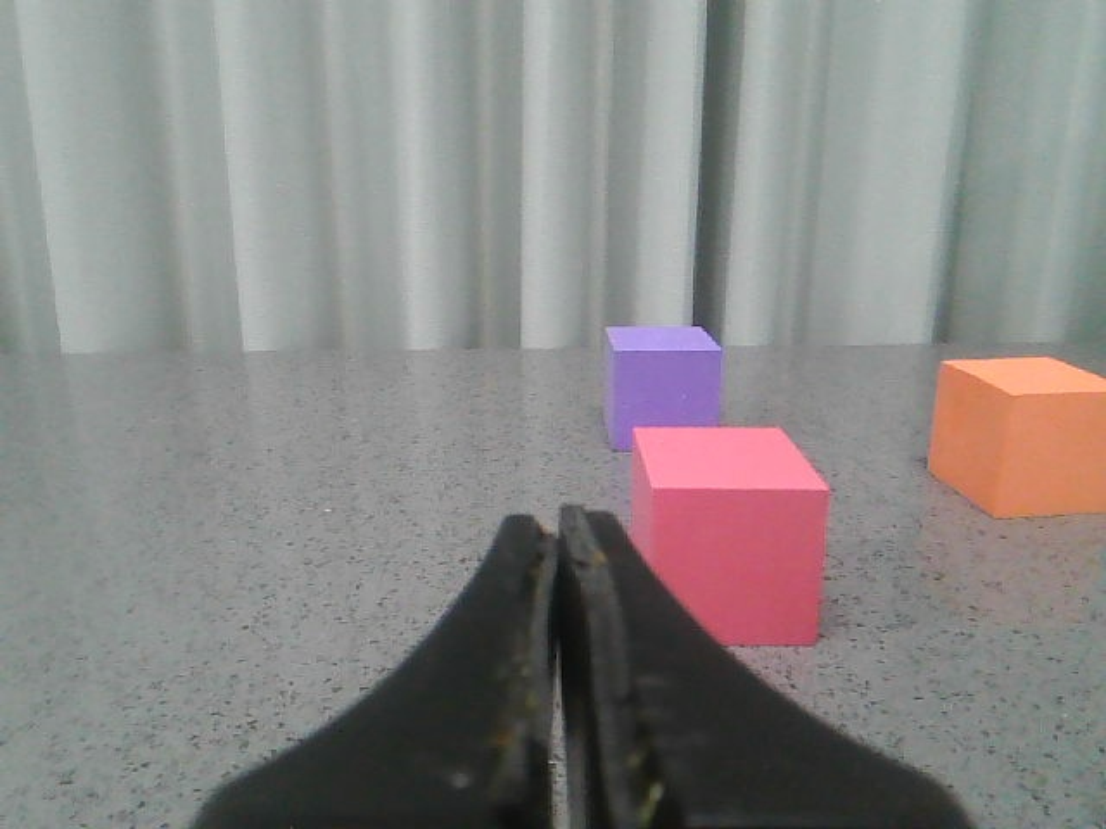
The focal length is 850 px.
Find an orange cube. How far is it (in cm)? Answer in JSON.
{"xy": [1020, 422], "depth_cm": 39.4}
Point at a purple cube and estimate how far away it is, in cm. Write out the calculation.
Pixel: (662, 370)
Edge pixels: (607, 388), (719, 388)
Span in pixels = 719 − 607 = 112 px
Real span ≈ 6.3 cm
Distance from the camera = focal length × real span ÷ span in pixels = 850 × 6.3 ÷ 112 = 47.8 cm
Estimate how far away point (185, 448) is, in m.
0.491
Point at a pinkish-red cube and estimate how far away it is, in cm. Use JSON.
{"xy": [731, 505], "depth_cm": 28.6}
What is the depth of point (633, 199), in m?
0.712
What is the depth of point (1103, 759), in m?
0.248
